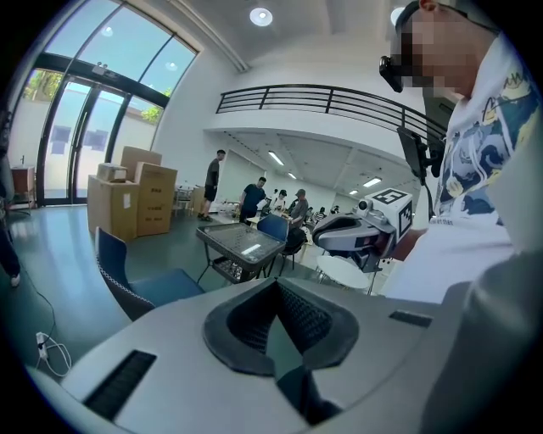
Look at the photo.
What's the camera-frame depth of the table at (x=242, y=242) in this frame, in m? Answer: approximately 1.06 m
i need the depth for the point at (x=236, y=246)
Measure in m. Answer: approximately 0.95 m
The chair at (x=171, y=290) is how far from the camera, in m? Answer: approximately 0.62 m
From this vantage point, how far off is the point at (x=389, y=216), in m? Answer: approximately 0.18 m
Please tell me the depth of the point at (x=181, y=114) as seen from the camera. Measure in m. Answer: approximately 2.34 m
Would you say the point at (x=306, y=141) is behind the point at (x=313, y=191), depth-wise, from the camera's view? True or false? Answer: false
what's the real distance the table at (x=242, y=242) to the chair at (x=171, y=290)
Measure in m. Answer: approximately 0.63 m
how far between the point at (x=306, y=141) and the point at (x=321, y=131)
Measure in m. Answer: approximately 0.99 m
